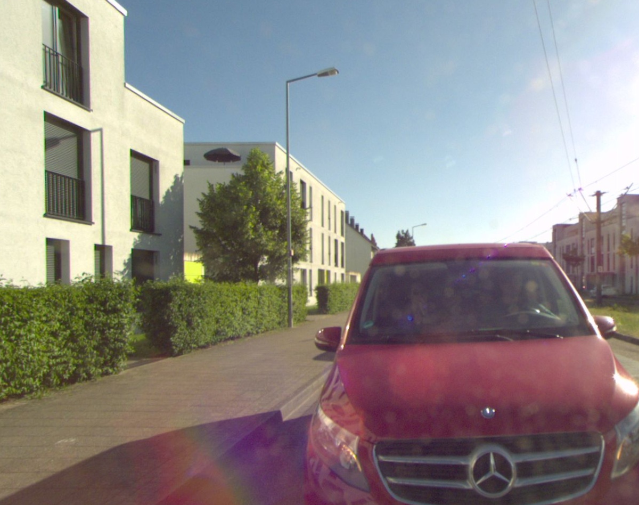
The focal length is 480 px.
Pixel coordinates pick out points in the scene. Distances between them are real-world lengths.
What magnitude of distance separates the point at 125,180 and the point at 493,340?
13.9 metres

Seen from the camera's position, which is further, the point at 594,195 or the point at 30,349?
the point at 594,195

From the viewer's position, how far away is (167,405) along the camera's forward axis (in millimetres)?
7088

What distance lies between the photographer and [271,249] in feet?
57.3

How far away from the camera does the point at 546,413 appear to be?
2.11 metres

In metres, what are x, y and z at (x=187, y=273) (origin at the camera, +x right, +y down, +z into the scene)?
(-4.92, 0.95, 21.87)

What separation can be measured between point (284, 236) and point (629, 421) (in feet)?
58.2

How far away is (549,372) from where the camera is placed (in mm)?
2424

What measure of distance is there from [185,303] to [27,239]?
3880 millimetres

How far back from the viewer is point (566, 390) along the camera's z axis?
225 centimetres

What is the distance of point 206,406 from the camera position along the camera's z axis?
6862 millimetres

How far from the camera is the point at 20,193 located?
12352mm

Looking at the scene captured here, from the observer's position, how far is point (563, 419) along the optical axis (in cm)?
202

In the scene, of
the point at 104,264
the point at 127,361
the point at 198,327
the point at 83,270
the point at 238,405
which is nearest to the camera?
the point at 238,405

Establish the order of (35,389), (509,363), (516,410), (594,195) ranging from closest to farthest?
(516,410) → (509,363) → (35,389) → (594,195)

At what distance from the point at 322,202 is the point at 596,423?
118ft

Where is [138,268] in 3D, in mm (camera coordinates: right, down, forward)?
(-5015, 554, 16475)

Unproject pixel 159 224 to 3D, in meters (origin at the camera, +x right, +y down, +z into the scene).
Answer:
(-4.60, -0.81, 17.19)

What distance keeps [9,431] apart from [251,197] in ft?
40.1

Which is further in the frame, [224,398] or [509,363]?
[224,398]

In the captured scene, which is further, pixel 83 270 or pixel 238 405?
pixel 83 270

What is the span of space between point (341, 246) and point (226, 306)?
31191mm

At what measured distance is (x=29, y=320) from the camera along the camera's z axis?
7.20m
